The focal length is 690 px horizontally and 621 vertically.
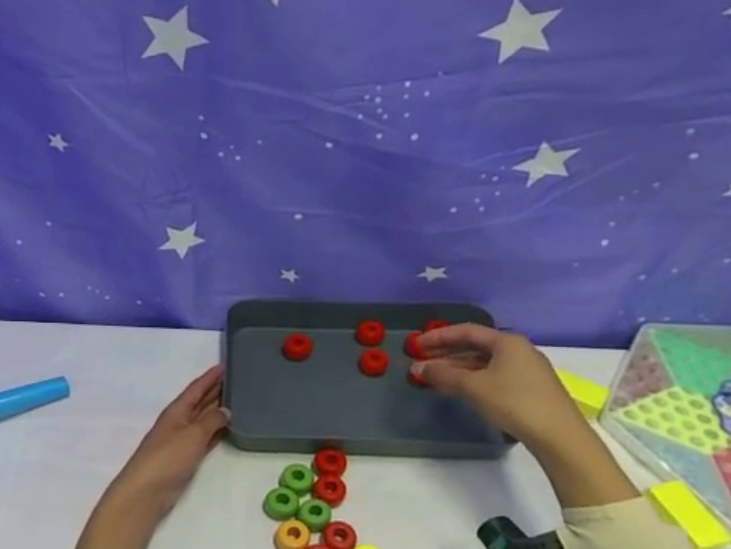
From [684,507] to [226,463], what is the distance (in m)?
0.37

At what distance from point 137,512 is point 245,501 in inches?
4.30

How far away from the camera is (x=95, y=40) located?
0.49 m

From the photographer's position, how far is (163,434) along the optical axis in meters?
0.54

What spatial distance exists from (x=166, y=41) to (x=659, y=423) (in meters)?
0.56

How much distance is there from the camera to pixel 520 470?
2.147 feet

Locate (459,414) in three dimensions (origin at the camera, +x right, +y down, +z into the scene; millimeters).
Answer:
(86, 147, 685)

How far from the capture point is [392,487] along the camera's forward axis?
0.62 metres

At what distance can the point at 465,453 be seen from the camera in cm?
65.7

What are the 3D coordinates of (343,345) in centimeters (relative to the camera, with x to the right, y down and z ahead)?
(-2.3, 8.3, 73.8)

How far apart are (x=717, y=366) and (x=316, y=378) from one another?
0.39m

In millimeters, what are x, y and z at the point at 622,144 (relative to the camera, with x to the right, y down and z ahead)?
(189, -109, 617)

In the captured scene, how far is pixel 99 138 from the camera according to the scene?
1.825 feet

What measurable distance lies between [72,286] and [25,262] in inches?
2.25

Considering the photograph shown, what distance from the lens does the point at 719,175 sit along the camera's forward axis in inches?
25.19

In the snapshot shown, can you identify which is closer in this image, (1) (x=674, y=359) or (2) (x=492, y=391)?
(2) (x=492, y=391)

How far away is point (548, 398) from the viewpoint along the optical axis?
1.730 feet

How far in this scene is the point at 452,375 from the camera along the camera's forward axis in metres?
0.56

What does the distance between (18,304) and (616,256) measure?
24.02 inches
